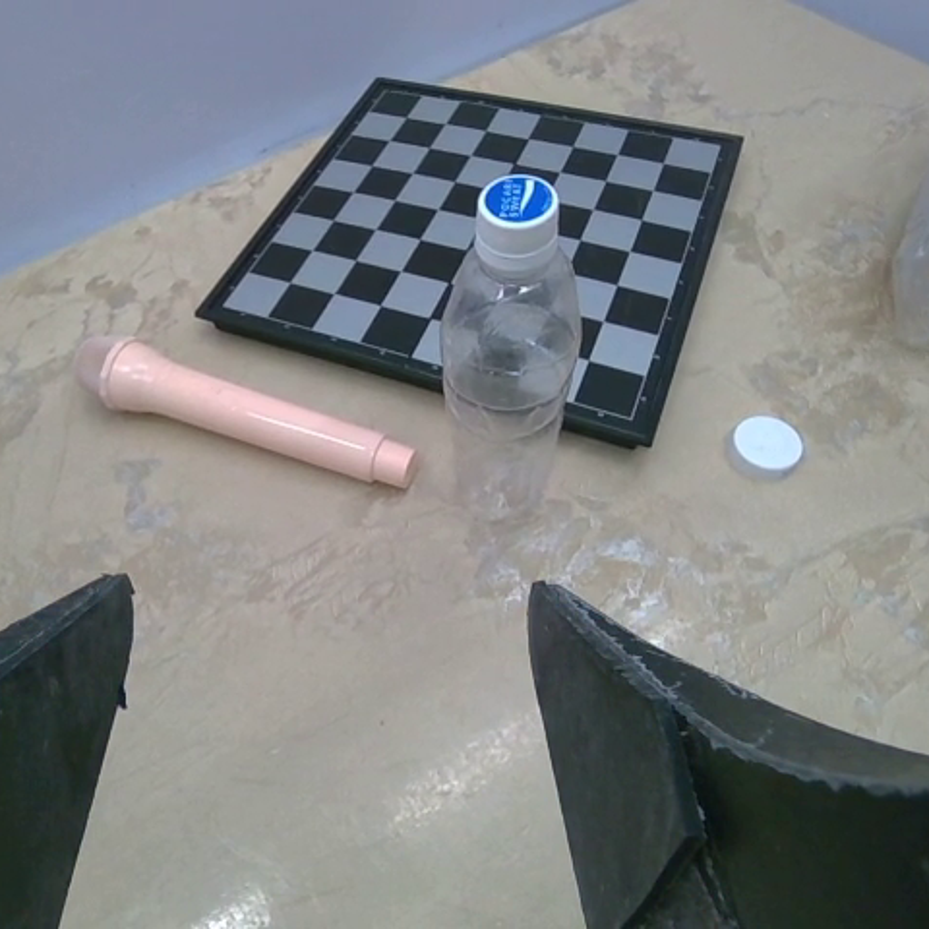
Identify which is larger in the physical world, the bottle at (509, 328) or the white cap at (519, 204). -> The bottle.
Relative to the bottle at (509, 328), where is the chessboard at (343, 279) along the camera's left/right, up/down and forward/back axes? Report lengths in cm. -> Left: 7.5 cm / up: 7.7 cm / forward: 22.9 cm.
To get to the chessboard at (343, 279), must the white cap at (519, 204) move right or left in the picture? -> Left.
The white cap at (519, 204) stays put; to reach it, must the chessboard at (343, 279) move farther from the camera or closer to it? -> Closer.
